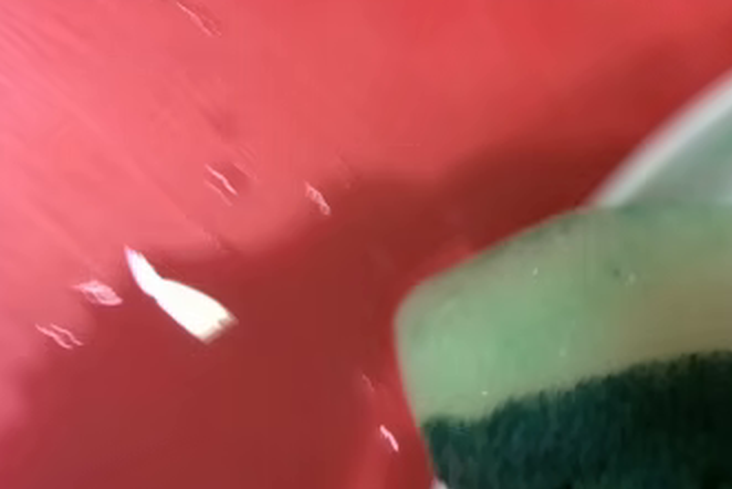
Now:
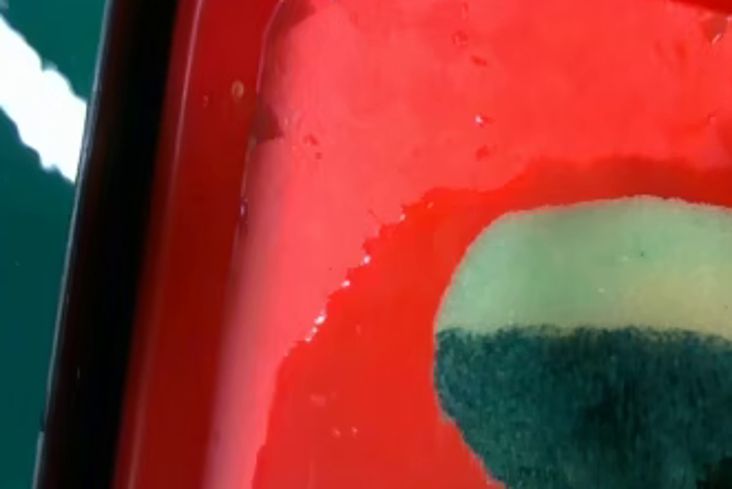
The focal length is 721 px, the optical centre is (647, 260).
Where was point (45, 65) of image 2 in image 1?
out of view
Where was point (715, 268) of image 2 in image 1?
moved
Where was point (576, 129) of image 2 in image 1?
[395, 117]
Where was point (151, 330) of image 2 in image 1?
out of view
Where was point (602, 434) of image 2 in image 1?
moved
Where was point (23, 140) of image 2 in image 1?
out of view
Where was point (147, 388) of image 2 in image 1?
out of view
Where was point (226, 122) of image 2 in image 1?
out of view
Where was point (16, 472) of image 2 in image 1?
out of view
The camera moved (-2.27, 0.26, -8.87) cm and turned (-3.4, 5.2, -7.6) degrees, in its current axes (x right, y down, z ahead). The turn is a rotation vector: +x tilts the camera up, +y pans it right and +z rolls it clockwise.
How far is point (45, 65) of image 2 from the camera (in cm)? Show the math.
Match in image 1: out of view, so can't triangulate
Depth ≈ 15.0 cm
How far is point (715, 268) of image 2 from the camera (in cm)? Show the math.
Match in image 1: it moved, so can't triangulate
Depth ≈ 8.8 cm
